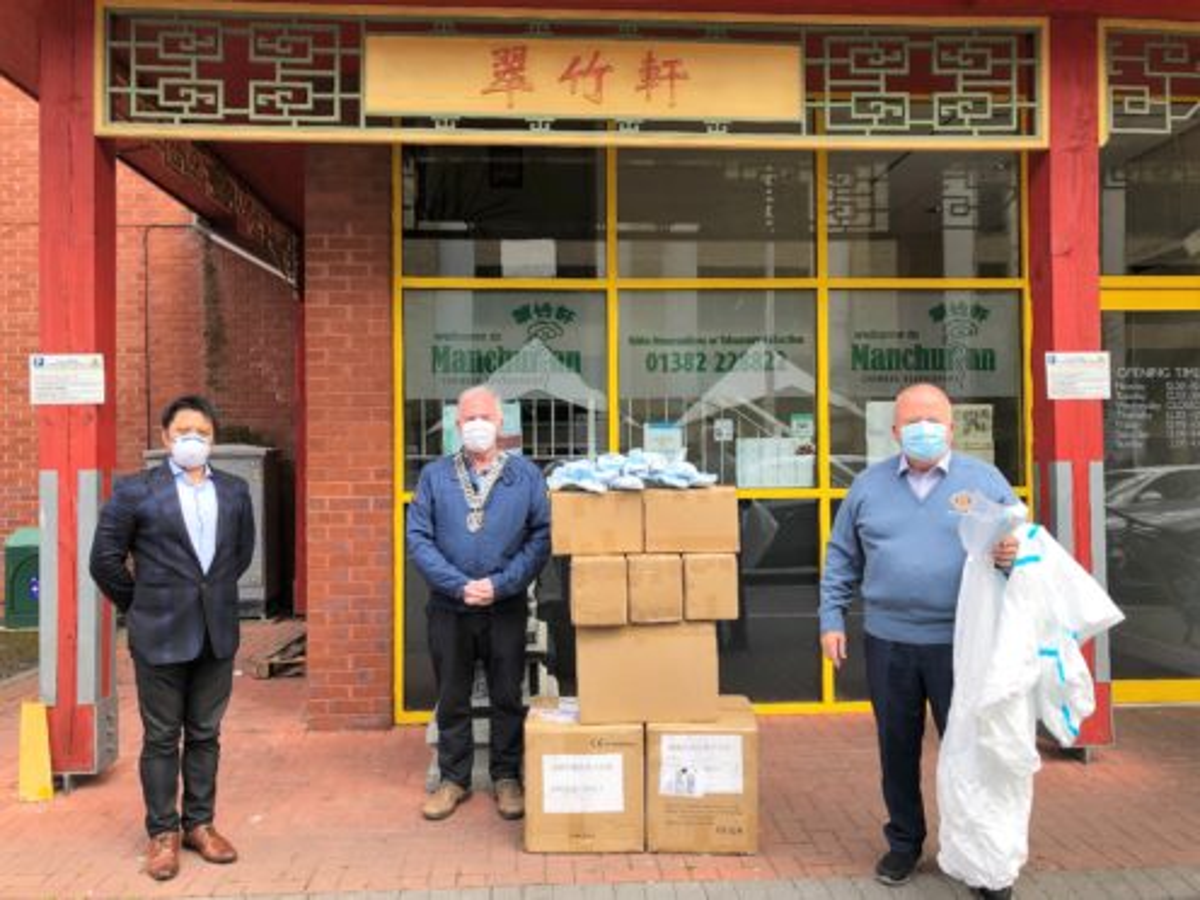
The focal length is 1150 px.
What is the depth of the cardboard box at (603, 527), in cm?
440.6
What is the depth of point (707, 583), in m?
4.379
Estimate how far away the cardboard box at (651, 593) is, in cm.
435.5
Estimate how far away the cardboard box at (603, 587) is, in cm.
435.2
